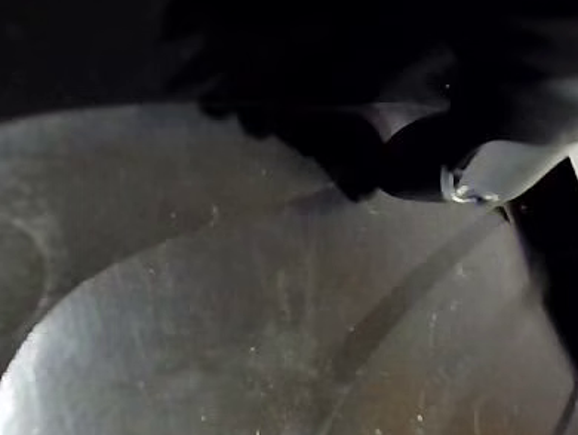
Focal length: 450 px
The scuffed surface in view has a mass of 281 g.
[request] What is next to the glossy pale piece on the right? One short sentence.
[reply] A black shape is next to the glossy pale piece.
[request] Please report the distance between the lens and pixel (183, 54). In centimetres, please. Number only.
[reply] 7.9
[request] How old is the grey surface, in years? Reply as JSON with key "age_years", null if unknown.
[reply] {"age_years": null}
[request] What's the distance to the spot at (206, 403) from the camera position, in centimetres? Number only.
[reply] 8.5
[request] From this vantage point, how far off is pixel (49, 135), in centimetres? Number only.
[reply] 7.3
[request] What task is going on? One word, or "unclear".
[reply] Unclear
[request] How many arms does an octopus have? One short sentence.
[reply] An octopus has eight arms.
[request] From the camera, how far is pixel (420, 285), in centimetres? Number only.
[reply] 13.3
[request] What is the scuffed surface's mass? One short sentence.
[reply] The scuffed surface has a mass of 281 g.
